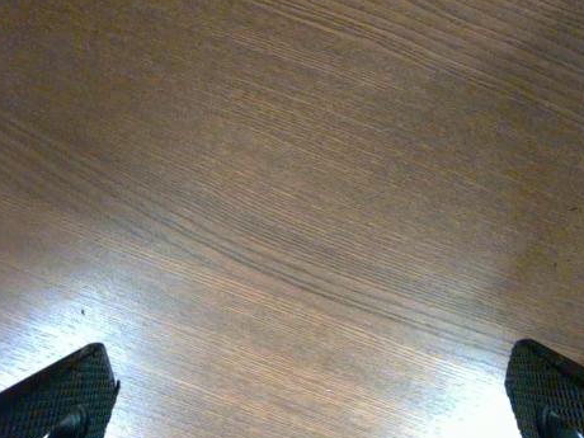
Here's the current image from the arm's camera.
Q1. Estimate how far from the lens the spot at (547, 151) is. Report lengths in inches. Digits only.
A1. 9.5

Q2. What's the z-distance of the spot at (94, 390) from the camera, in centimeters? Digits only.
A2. 9.0

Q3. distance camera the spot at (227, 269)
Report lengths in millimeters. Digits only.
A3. 288

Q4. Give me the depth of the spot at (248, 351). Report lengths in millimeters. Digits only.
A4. 300

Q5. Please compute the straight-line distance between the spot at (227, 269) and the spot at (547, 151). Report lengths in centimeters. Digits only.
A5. 21.9

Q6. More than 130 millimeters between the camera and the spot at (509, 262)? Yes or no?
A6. yes

